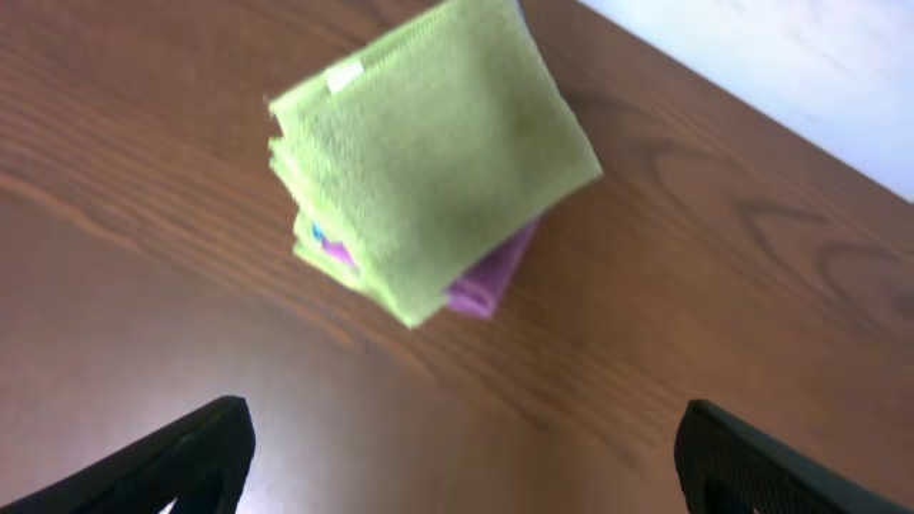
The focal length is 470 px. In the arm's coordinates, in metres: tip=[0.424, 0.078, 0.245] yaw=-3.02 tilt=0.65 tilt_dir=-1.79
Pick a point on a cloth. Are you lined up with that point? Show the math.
Cloth: at (430, 154)
Going straight down, the gripper lands at: (372, 353)
Gap right in the picture ~ 0.016 m
Gap up in the picture ~ 0.105 m
Picture right, in the arm's axes = (cos(yaw), sin(yaw)) = (cos(-3.02), sin(-3.02)) = (-0.993, -0.121)
Picture up, in the arm's axes = (-sin(yaw), cos(yaw)) = (0.121, -0.993)
Move = gap right * picture right + gap up * picture up = 0.016 * (-0.993, -0.121) + 0.105 * (0.121, -0.993) = (-0.003, -0.106) m
Goal = tip + move = (0.424, 0.078) + (-0.003, -0.106) = (0.421, -0.028) m
Distance to move = sqrt((-0.003)**2 + (-0.106)**2) = 0.106 m
Lined up (within 0.02 m)? 0.106 >= 0.02, so no
